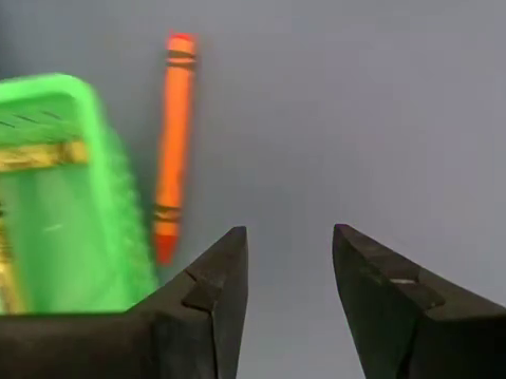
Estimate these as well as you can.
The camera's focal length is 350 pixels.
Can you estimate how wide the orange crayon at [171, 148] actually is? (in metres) Something like 0.012 metres.
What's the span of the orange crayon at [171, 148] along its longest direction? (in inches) Best guess, 3.7 inches.
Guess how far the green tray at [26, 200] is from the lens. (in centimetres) 14.1 centimetres, roughly.
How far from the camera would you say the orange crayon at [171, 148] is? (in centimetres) Roughly 14.0 centimetres.
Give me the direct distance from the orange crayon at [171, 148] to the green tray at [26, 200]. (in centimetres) roughly 6.4 centimetres
